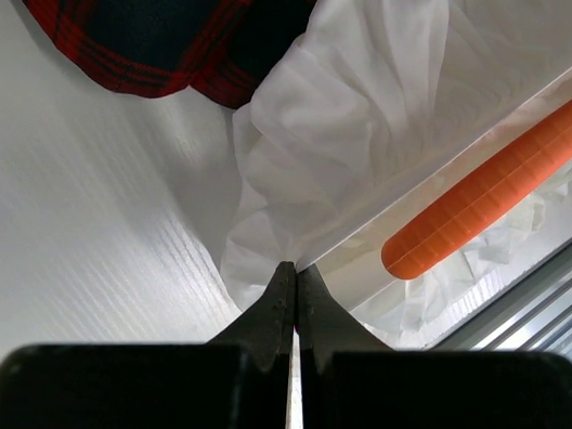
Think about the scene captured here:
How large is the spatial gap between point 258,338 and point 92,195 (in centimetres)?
16.7

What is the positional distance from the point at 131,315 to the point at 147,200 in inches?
2.60

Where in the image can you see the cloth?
[384, 99]

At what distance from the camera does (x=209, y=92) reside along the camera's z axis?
22.0 cm

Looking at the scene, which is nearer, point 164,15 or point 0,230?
point 164,15

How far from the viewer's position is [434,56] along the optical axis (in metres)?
0.16

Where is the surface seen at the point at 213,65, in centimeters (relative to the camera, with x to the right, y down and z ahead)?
(-3.5, -7.3, 20.9)

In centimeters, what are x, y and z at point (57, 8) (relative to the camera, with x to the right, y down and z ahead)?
(-9.1, -8.3, 17.2)

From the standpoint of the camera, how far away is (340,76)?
0.546ft

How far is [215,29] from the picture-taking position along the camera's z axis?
0.621 ft

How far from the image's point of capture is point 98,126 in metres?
0.21

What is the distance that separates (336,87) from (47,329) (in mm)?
190

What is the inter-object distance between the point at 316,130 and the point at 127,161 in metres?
0.10

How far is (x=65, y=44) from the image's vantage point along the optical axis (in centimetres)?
18.3

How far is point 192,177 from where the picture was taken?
23.4 cm

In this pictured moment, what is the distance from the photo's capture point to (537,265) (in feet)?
1.25

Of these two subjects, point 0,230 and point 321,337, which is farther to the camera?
point 0,230
